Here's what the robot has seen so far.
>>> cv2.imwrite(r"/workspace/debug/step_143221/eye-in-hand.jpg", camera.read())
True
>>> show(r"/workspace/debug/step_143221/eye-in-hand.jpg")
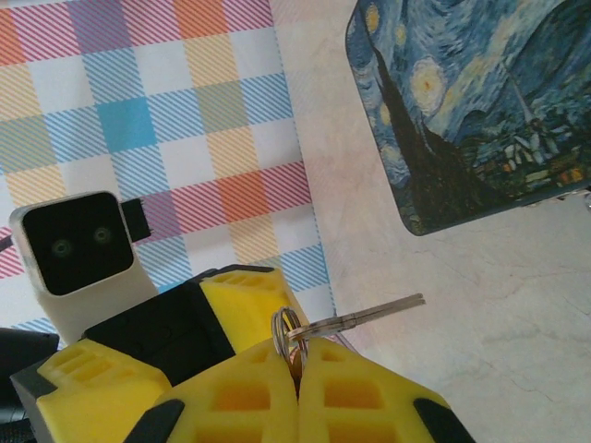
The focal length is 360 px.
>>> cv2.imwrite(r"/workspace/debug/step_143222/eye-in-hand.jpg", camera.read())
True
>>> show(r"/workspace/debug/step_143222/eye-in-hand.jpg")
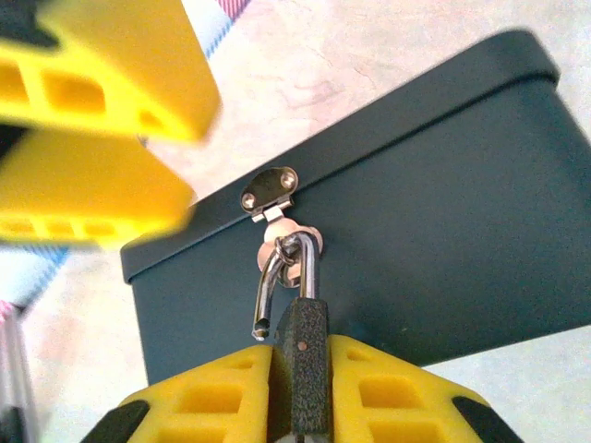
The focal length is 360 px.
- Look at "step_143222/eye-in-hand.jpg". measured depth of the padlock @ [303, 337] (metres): 0.07
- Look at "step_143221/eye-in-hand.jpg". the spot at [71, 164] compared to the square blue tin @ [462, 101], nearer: square blue tin @ [462, 101]
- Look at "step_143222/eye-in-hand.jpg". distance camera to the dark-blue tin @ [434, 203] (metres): 0.10
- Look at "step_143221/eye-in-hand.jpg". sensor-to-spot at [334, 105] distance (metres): 0.46
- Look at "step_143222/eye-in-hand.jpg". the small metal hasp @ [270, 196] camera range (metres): 0.12
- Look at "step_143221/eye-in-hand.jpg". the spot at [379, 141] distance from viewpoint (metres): 0.21
